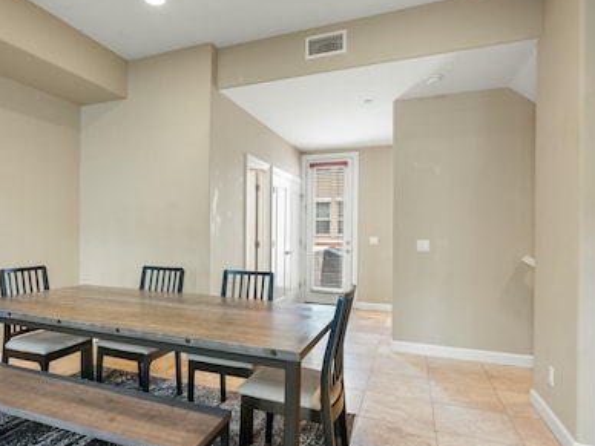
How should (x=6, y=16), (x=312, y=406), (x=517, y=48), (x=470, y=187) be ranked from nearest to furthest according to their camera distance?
(x=312, y=406) < (x=6, y=16) < (x=517, y=48) < (x=470, y=187)

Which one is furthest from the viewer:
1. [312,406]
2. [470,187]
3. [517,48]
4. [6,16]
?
[470,187]

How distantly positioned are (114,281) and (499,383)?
380 centimetres

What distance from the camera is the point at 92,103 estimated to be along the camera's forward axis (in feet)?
13.2

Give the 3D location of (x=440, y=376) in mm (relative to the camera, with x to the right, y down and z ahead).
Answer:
(1236, 1388, 3697)

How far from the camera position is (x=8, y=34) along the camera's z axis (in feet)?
8.64

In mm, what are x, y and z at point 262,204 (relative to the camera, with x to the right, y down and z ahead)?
(-540, -255, 5399)

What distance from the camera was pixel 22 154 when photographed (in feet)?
11.1

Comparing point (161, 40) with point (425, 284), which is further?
point (425, 284)

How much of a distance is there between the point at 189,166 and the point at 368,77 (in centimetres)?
188

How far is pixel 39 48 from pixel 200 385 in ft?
10.2

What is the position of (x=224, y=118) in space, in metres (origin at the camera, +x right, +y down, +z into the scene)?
(-0.81, -1.11, 4.02)

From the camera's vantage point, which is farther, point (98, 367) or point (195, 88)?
point (195, 88)

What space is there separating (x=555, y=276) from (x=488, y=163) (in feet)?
5.54

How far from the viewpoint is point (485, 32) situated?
3.25 metres

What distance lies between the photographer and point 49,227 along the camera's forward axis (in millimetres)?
3701

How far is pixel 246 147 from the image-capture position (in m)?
4.63

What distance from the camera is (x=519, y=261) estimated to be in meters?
4.10

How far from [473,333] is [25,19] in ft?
16.3

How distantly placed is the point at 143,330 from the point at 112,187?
2.75m

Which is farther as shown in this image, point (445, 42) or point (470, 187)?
point (470, 187)

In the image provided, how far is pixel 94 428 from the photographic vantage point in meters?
1.48

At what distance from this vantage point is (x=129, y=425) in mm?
1521
